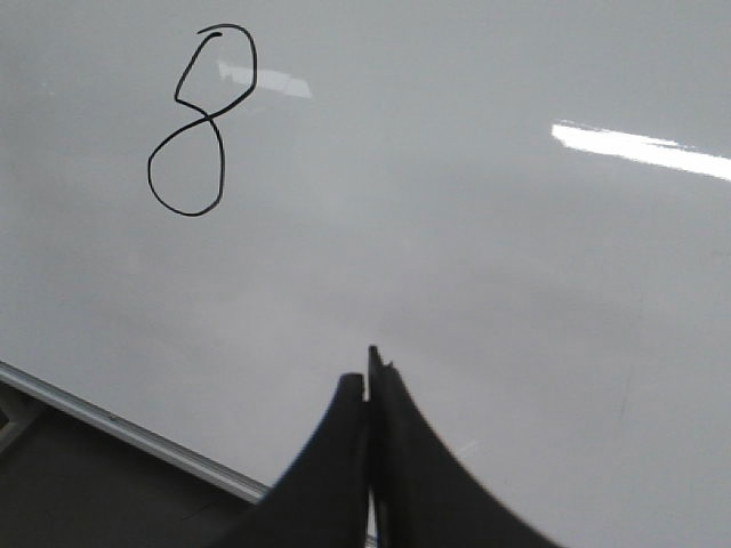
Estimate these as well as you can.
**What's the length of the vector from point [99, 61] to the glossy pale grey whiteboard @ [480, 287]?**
approximately 0.326 m

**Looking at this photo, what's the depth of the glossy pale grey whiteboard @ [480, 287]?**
approximately 0.338 m

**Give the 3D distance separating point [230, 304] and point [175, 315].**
approximately 0.053 m

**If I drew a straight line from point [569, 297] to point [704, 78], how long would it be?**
approximately 0.129 m

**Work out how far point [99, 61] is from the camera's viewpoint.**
approximately 0.425 m

